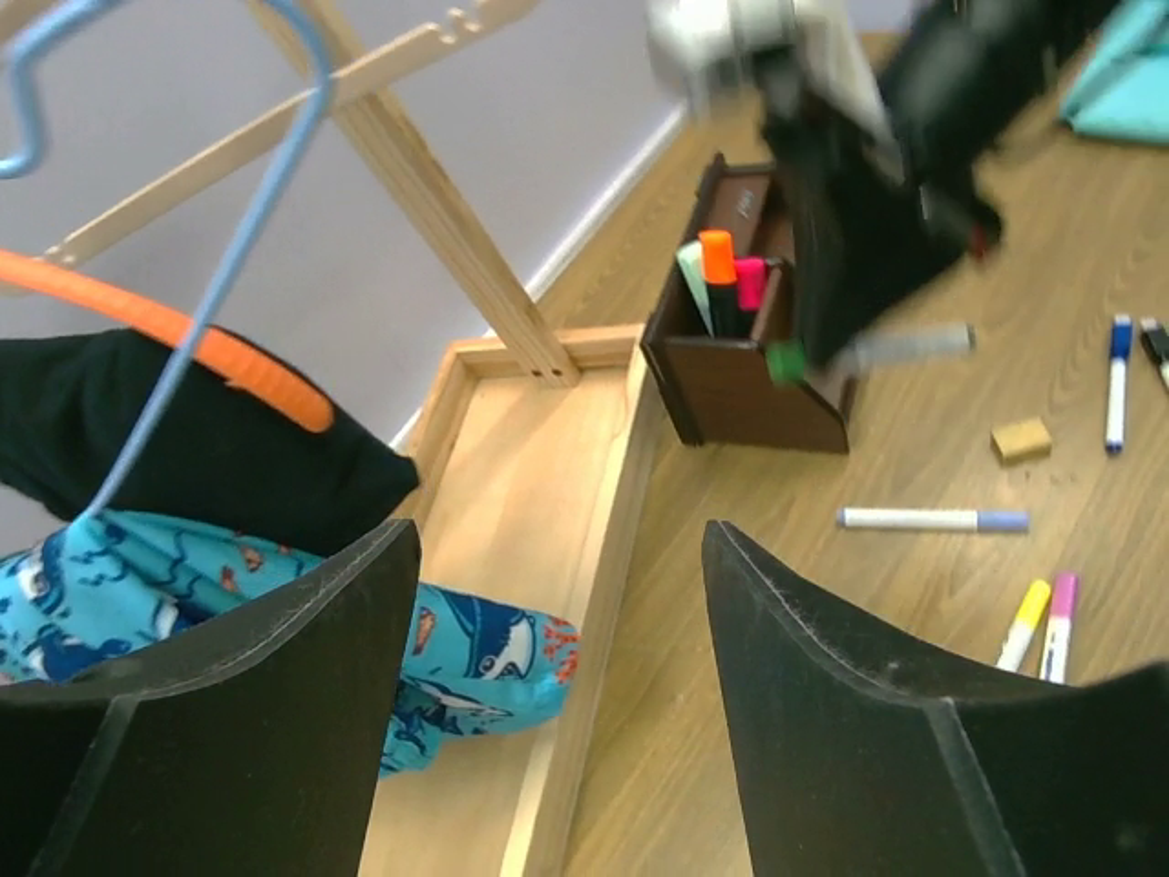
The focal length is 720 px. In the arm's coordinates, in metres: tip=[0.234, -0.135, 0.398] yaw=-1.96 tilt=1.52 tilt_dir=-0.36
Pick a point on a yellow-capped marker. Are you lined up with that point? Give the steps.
Yellow-capped marker: pixel (1029, 616)
Going straight down, the gripper lands at: (838, 824)
Gap right in the picture ≈ 0.138 m
Gap up in the picture ≈ 0.105 m
Picture right, in the arm's axes = (cos(yaw), sin(yaw)) = (cos(-1.96), sin(-1.96)) = (-0.379, -0.925)
Picture up, in the arm's axes = (-sin(yaw), cos(yaw)) = (0.925, -0.379)
Move = gap right × picture right + gap up × picture up = 0.138 × (-0.379, -0.925) + 0.105 × (0.925, -0.379) = (0.045, -0.167) m
Target = tip + move = (0.234, -0.135) + (0.045, -0.167) = (0.279, -0.302) m
Distance to move = √(0.045² + (-0.167)²) = 0.173 m
Lined up (within 0.02 m)? 0.173 ≥ 0.02, so no
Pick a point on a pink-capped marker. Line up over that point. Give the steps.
Pink-capped marker: pixel (1056, 647)
Going straight down, the gripper lands at: (838, 824)
Gap right in the picture ≈ 0.146 m
Gap up in the picture ≈ 0.084 m
Picture right, in the arm's axes = (cos(yaw), sin(yaw)) = (cos(-1.96), sin(-1.96)) = (-0.379, -0.925)
Picture up, in the arm's axes = (-sin(yaw), cos(yaw)) = (0.925, -0.379)
Move = gap right × picture right + gap up × picture up = 0.146 × (-0.379, -0.925) + 0.084 × (0.925, -0.379) = (0.022, -0.167) m
Target = tip + move = (0.234, -0.135) + (0.022, -0.167) = (0.256, -0.302) m
Distance to move = √(0.022² + (-0.167)²) = 0.168 m
Lined up to begin with (within 0.02 m)? 0.168 ≥ 0.02, so no
